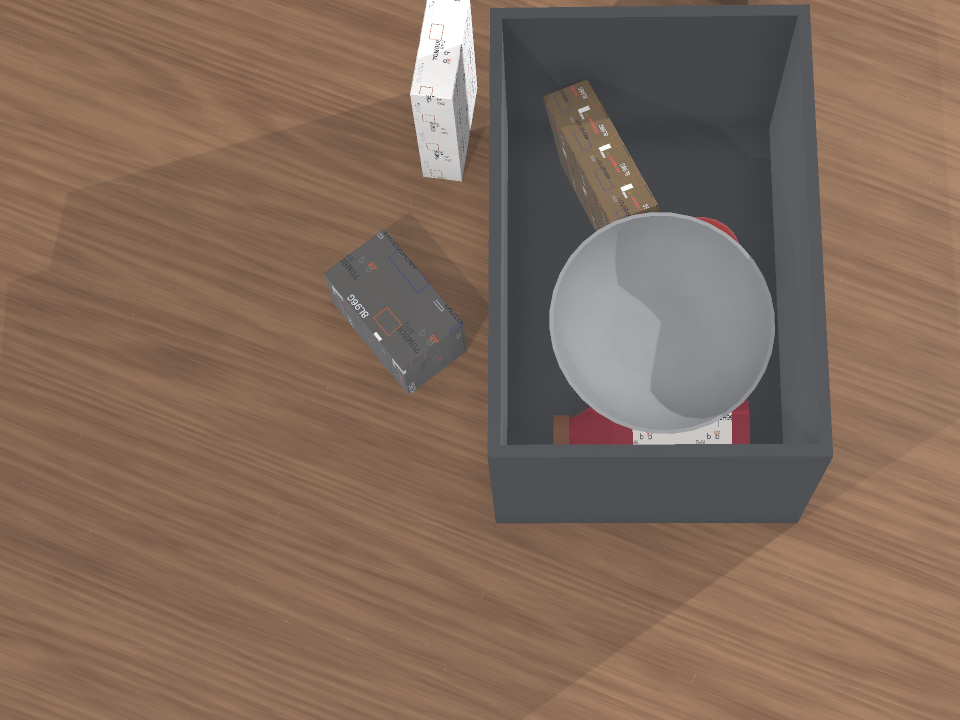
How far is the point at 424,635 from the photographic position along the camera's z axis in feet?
5.362

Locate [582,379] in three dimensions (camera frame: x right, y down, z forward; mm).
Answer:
(81, 15, 1518)

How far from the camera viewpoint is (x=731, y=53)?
1.623 metres

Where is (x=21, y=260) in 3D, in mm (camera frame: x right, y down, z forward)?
(-419, -91, 1754)

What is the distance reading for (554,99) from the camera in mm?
1649

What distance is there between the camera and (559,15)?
1565 mm

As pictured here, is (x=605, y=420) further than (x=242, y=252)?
No

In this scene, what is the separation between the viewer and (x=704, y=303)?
1.555 meters

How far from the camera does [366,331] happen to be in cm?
166.5

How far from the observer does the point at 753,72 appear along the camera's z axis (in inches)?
65.21

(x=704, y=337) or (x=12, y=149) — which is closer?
(x=704, y=337)

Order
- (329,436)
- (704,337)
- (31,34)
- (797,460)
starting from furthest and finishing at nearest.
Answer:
(31,34), (329,436), (704,337), (797,460)

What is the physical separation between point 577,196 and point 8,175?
0.527 meters

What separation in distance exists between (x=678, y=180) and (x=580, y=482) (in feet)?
1.183

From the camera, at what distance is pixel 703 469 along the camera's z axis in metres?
1.483

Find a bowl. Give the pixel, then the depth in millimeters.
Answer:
(662,323), 1551 millimeters

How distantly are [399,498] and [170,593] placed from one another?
21.3 cm

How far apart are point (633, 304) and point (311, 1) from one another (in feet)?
1.614
